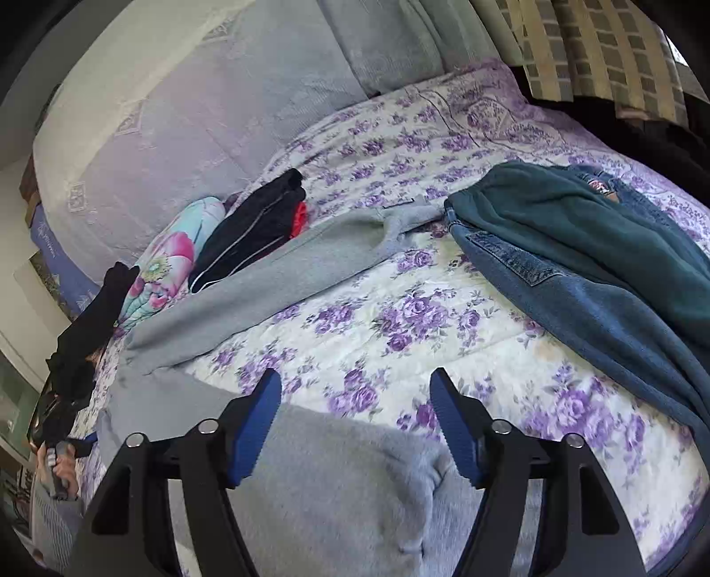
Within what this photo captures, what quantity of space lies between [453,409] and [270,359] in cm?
22.5

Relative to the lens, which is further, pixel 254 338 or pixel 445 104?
pixel 445 104

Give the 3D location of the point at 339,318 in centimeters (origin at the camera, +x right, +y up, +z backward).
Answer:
(-1.8, -1.5, -27.8)

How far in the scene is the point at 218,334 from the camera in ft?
1.16

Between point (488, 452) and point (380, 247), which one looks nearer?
point (488, 452)

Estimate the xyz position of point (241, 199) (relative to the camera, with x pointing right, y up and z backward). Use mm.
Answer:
(-366, 327, -767)

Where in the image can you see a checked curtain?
(599, 53)

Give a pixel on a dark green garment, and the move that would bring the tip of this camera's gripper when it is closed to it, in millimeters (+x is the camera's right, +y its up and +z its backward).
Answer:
[577,213], offset (200, 118, -50)

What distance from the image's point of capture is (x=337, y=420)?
19.2cm

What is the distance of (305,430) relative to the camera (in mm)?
188

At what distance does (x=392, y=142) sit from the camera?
1.846 feet

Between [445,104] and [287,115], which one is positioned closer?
[445,104]

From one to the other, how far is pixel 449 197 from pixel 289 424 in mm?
310

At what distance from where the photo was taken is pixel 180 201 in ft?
2.58

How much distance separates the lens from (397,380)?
19.9cm

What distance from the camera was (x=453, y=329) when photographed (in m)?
0.21

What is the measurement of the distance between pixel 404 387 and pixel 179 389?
297 mm

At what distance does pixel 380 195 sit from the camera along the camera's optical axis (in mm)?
453

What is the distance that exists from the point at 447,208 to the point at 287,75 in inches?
25.33
